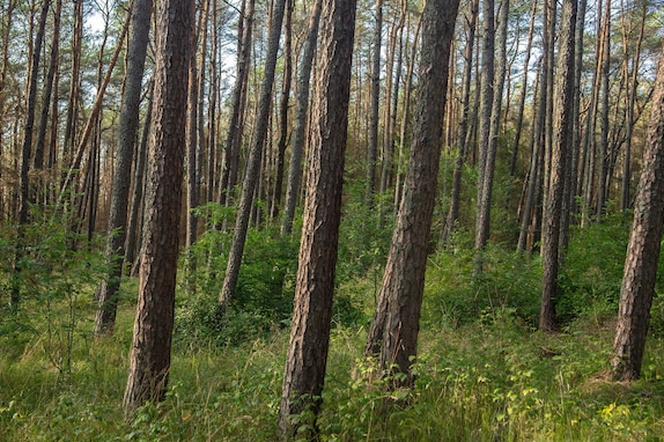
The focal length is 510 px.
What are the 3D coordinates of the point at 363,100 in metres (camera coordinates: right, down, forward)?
(2.08, -7.88, 33.05)

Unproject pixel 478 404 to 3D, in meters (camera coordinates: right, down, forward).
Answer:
(1.34, 1.68, 4.62)

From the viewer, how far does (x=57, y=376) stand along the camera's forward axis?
539 centimetres

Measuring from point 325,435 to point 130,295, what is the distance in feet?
14.0

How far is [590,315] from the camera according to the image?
27.0 ft

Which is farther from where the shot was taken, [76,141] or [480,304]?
[76,141]

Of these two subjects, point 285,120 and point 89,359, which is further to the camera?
point 285,120

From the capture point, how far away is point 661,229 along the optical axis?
5462 mm

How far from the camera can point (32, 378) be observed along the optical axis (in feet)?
17.6

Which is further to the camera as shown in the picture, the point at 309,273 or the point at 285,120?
the point at 285,120

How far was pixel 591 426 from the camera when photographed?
405cm

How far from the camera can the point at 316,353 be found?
4231mm

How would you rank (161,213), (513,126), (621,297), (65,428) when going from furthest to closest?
(513,126) > (621,297) > (161,213) > (65,428)

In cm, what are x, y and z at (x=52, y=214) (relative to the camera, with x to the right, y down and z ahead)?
(-364, -8, 667)

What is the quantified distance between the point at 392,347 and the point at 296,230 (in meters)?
6.62

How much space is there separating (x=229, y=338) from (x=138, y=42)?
487 cm

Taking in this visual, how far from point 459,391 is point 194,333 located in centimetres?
501

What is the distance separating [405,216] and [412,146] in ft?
2.25

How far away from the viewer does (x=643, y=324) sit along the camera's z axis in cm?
548

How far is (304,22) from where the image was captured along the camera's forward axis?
2160 cm

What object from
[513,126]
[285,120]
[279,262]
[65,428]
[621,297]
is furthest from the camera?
[513,126]

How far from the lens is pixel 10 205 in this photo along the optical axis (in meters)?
11.1

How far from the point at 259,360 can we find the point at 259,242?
14.8 ft
